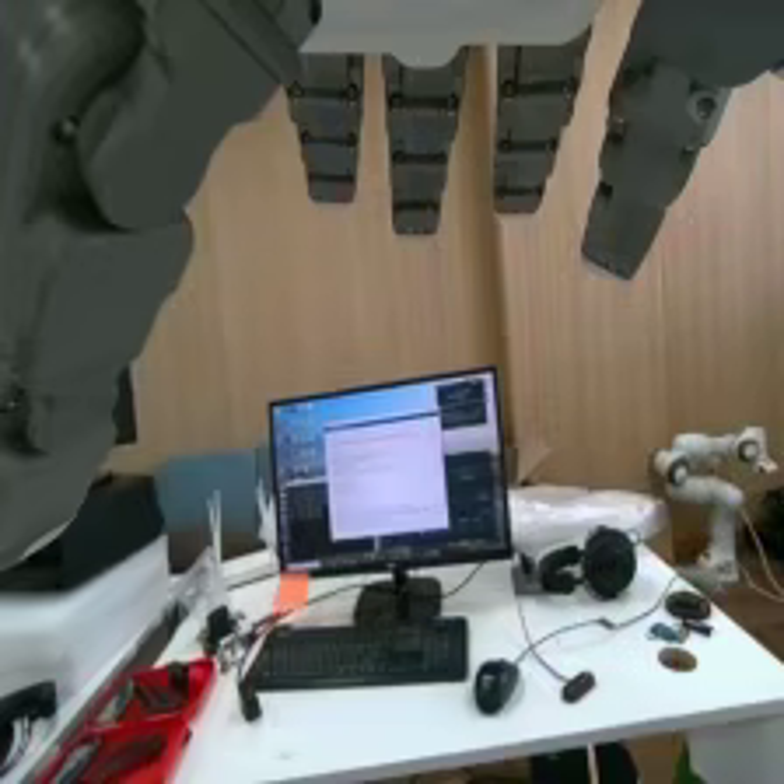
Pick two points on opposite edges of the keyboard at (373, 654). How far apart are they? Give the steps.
Physical span ≈ 42.3 cm
Edges: (256, 660), (465, 650)
Span in the image = √((465 - 256)² + (660 - 650)²) = 209 px
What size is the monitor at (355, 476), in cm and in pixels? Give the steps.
Physical span ≈ 52.9 cm
Edges: (273, 483), (503, 464)
Span in the image = √((503 - 273)² + (483 - 464)²) = 231 px
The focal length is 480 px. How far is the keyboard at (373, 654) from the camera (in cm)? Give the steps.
Distance = focal length · physical span / span in the image = 480 · 42.3 / 209 = 97.1 cm
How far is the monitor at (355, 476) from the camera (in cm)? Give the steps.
Distance = focal length · physical span / span in the image = 480 · 52.9 / 231 = 109.9 cm
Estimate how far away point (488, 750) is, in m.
0.715
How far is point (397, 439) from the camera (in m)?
1.088
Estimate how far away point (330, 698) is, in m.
0.865
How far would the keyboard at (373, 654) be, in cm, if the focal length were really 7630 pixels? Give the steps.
Distance = focal length · physical span / span in the image = 7630 · 42.3 / 209 = 1544.3 cm
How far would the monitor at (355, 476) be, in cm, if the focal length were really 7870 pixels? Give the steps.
Distance = focal length · physical span / span in the image = 7870 · 52.9 / 231 = 1802.3 cm
